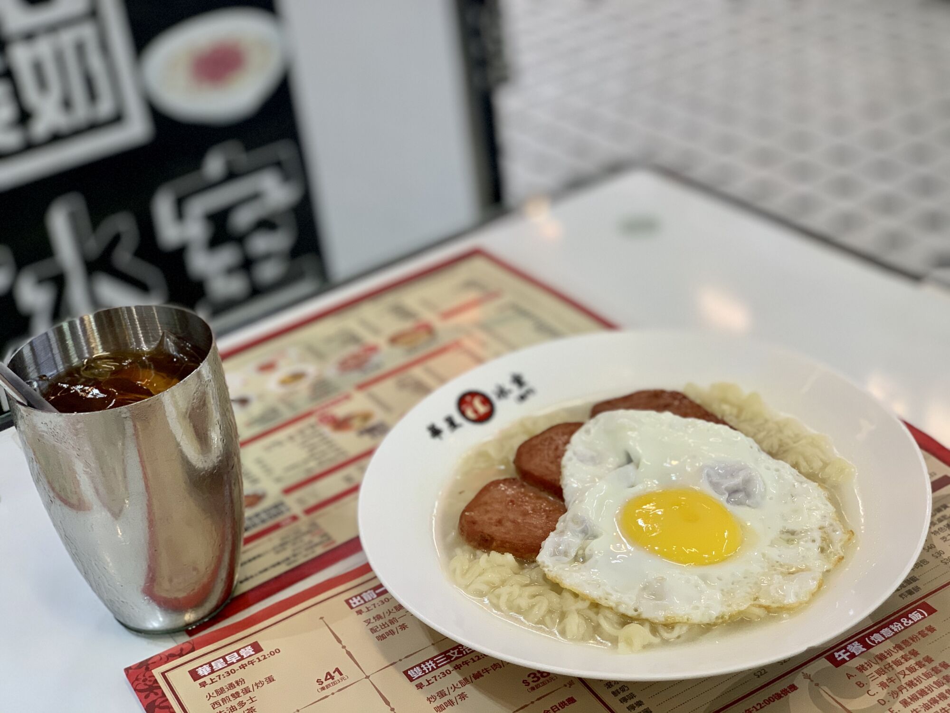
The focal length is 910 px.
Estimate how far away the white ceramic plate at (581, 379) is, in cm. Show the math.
Edge pixels: (358, 504), (932, 504)
True span ≈ 24.7 cm
Span in the image = 932 - 358 = 574 px
Depth = focal length × true span / span in the image = 910 × 24.7 / 574 = 39.2 cm
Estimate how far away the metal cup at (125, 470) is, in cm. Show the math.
Edge pixels: (94, 311), (185, 628)
True span ≈ 13.0 cm
Span in the image = √((185 - 94)² + (628 - 311)²) = 330 px
Depth = focal length × true span / span in the image = 910 × 13.0 / 330 = 35.8 cm
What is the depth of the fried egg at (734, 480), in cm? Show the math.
Edge pixels: (547, 537), (849, 537)
True span ≈ 12.3 cm
Span in the image = 849 - 547 = 302 px
Depth = focal length × true span / span in the image = 910 × 12.3 / 302 = 37.1 cm
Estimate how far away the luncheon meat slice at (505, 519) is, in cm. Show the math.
Edge pixels: (470, 501), (545, 539)
True span ≈ 3.6 cm
Span in the image = √((545 - 470)² + (539 - 501)²) = 84 px
Depth = focal length × true span / span in the image = 910 × 3.6 / 84 = 39.0 cm
